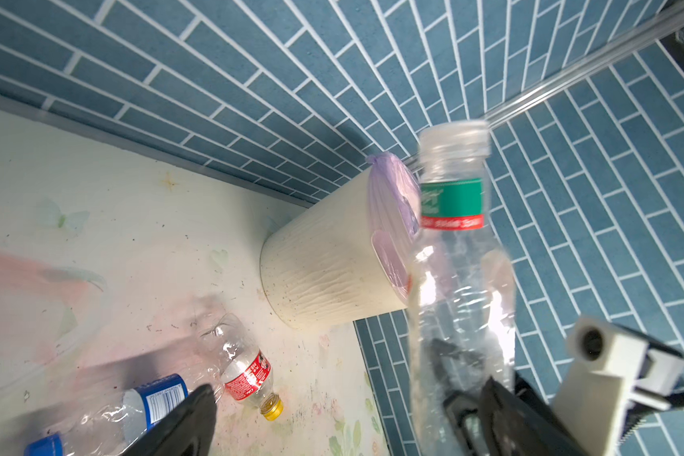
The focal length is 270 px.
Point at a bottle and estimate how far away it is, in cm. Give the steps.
Pixel: (248, 373)
Opposite edges: (211, 326), (276, 417)
Apparent span = sqrt((276 - 211)**2 + (417 - 326)**2) = 112 px
True span ~ 16.0 cm
Distance from the camera = focal length * true span / apparent span = 270 * 16.0 / 112 = 38.6 cm
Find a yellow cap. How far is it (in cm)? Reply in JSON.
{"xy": [272, 406], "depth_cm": 40.2}
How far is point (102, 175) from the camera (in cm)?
35.6
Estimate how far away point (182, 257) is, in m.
0.408
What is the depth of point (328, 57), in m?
0.396
